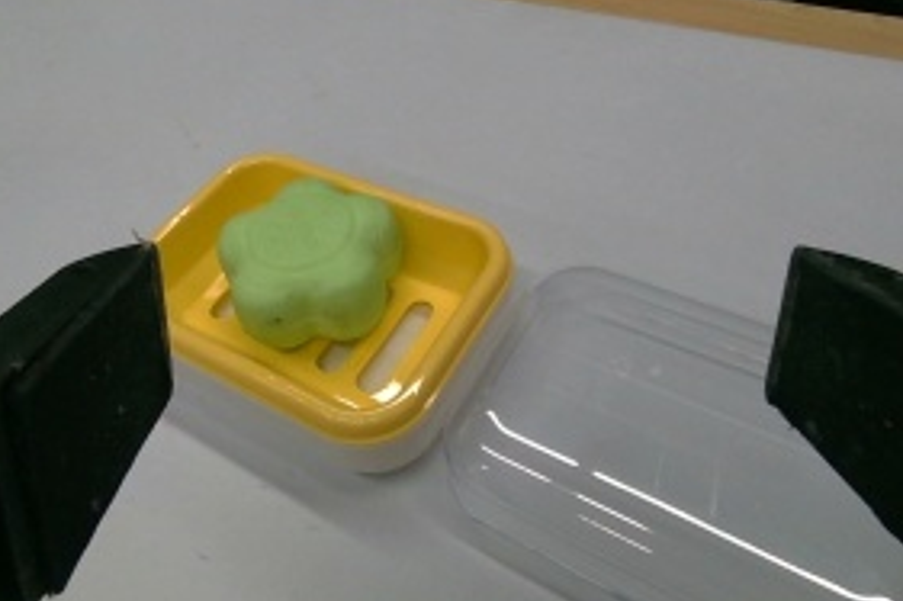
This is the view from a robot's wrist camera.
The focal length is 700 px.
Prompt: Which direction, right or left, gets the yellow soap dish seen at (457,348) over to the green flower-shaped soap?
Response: Left

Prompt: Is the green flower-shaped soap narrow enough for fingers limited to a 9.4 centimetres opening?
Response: Yep

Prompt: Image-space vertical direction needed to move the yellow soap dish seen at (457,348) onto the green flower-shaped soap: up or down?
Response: Up

